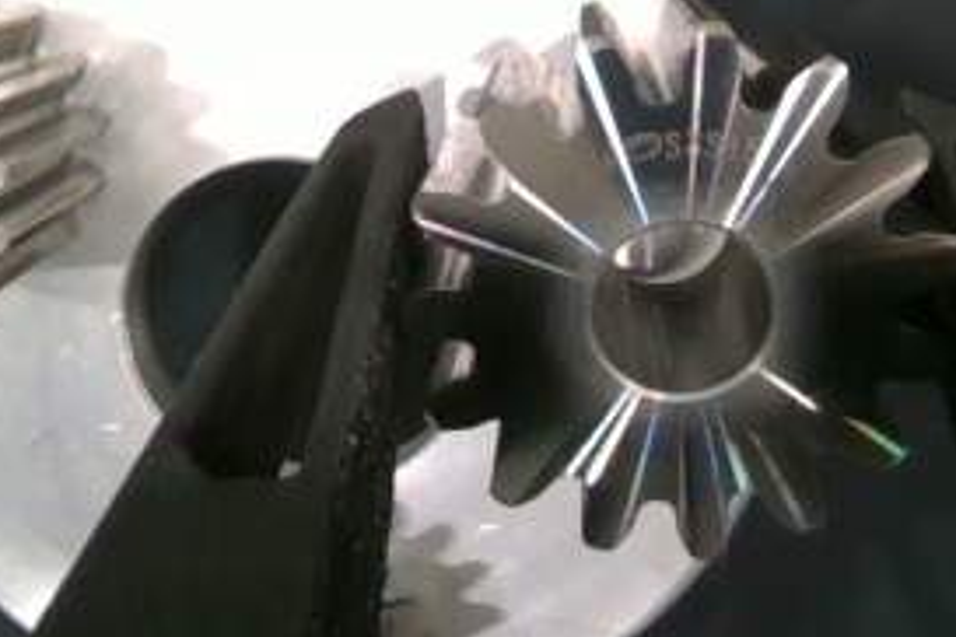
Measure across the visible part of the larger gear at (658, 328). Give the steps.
Real size: about 4.5 cm
Edges: (585, 541), (752, 62)
Size in the image = sqrt((752 - 585)^2 + (541 - 62)^2) = 507 px
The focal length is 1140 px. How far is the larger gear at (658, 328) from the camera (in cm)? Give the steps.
Distance = focal length * real size / size in the image = 1140 * 4.5 / 507 = 10.1 cm
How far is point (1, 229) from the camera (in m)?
0.131
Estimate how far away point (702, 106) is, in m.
0.096
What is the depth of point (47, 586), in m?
0.168
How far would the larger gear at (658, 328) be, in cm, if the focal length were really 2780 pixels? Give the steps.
Distance = focal length * real size / size in the image = 2780 * 4.5 / 507 = 24.7 cm
